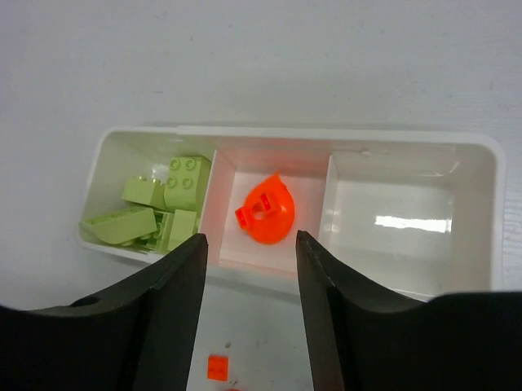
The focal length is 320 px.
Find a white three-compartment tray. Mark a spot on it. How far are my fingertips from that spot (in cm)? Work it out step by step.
Where the fingertips would meet: pixel (251, 239), depth: about 14.9 cm
White three-compartment tray: pixel (404, 205), depth: about 22.3 cm
Forward = object depth - fingertip depth = 22.3 - 14.9 = 7.4 cm
Right of the fingertips: about 10.4 cm
Down from the fingertips: about -1.4 cm
Straight-line distance = sqrt(forward^2 + right^2 + down^2) = sqrt(7.4^2 + 10.4^2 + (-1.4)^2) = 12.8 cm
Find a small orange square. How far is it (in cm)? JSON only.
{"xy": [218, 362], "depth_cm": 24.6}
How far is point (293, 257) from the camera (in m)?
0.24
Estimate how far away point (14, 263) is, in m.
0.35
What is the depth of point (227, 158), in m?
0.26
